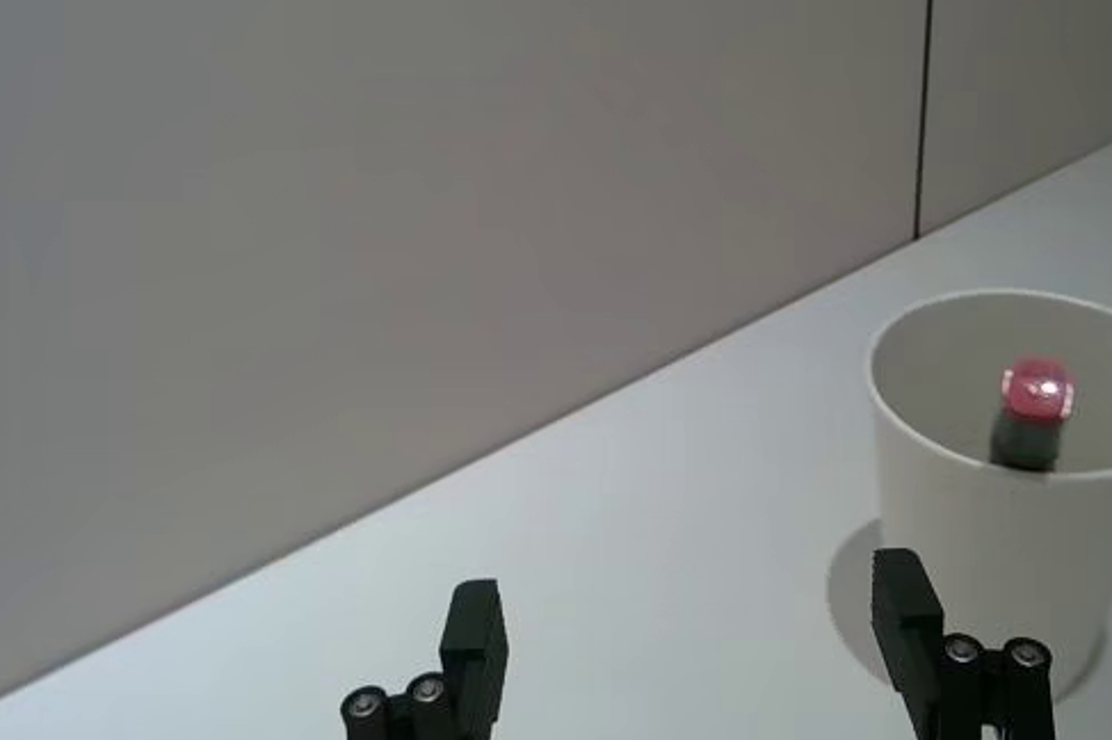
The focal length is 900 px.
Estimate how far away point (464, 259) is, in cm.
35.6
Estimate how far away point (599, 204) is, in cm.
38.7
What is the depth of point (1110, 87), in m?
0.606
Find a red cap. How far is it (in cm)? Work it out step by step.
Pixel: (1037, 384)
Endpoints: (1037, 359), (1037, 421)
Apparent size = 421 - 359 = 62 px
True size ~ 1.3 cm
Depth = focal length * true size / apparent size = 900 * 1.3 / 62 = 18.9 cm
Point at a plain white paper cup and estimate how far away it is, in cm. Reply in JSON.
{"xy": [1026, 551], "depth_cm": 23.5}
